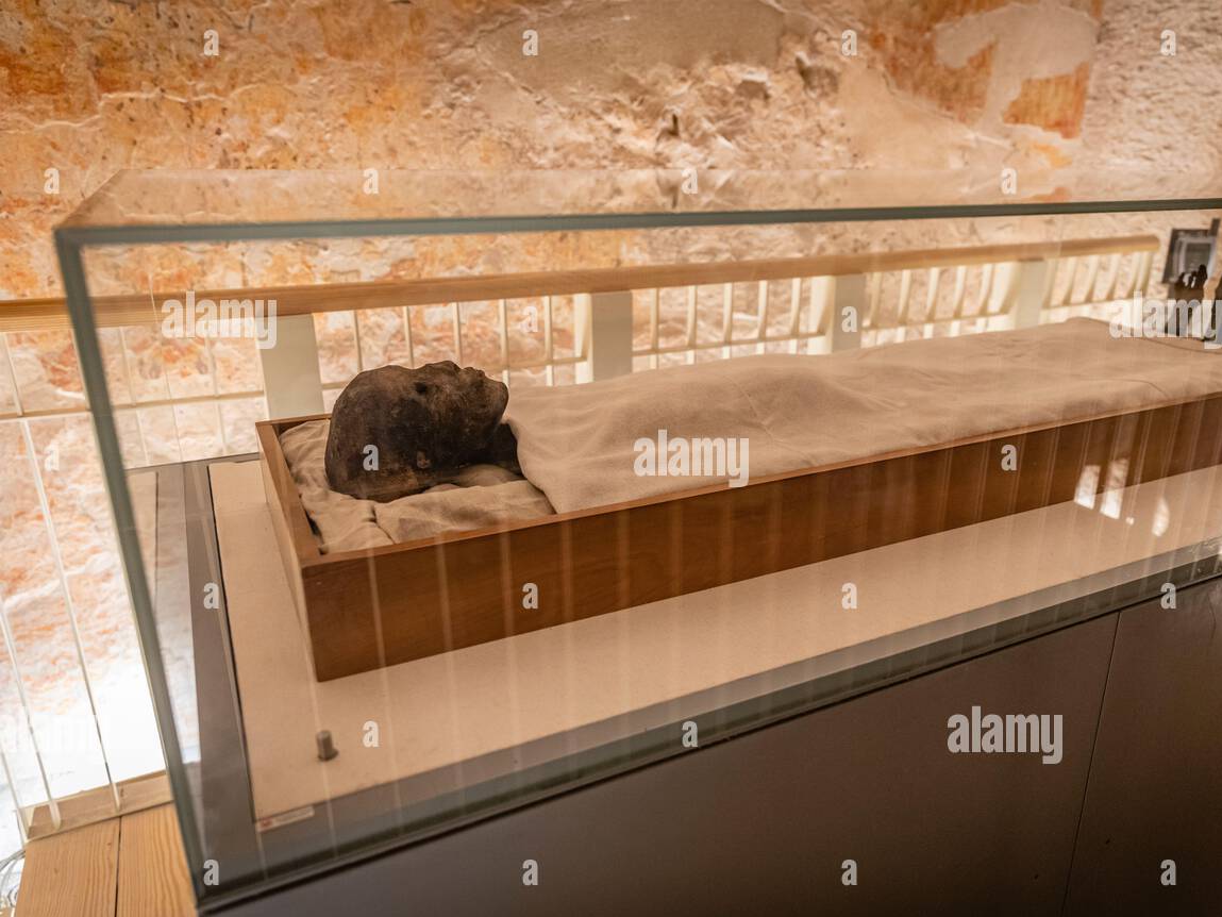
Find how much deeper the vertical railing bar @ (69, 603) is than the wooden tray @ (738, 520) in this image. Report lengths in feet. 2.7 feet
Okay, the beige linen cloth @ (802, 415) versus pixel (368, 847): which one's closer to the camera? pixel (368, 847)
What's the depth of pixel (796, 837) in this frame, in feet? 4.9 feet
Tell me how far into the scene pixel (611, 604) sits, measured from the camera. Report lengths in feet. 5.0 feet
Estimate the camera's range to pixel (464, 696). Report lengths in feet. 4.5 feet
Distance, the wooden tray @ (738, 520) to the vertical railing bar @ (69, 603), in feet? 5.2 feet
